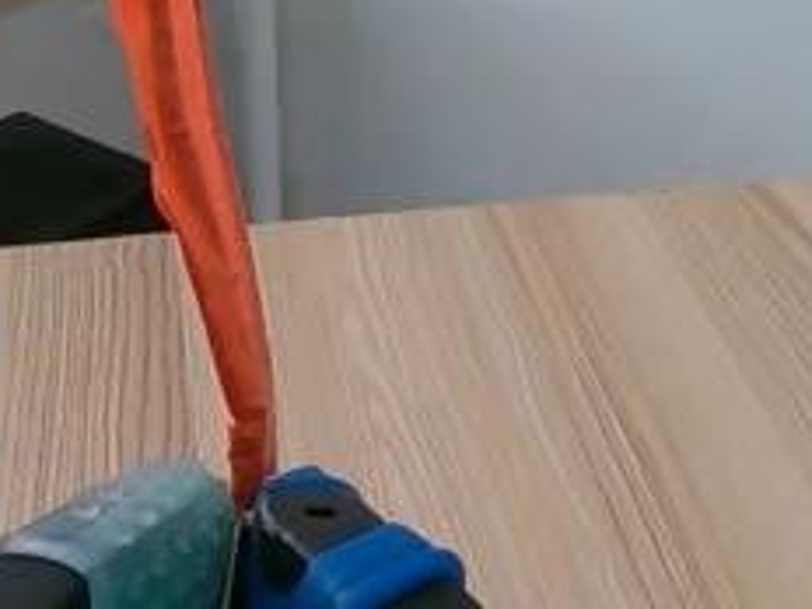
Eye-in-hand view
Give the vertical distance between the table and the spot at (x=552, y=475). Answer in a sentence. Its height is 0.0 cm.
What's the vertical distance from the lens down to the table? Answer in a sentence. The camera is at 38.1 cm.
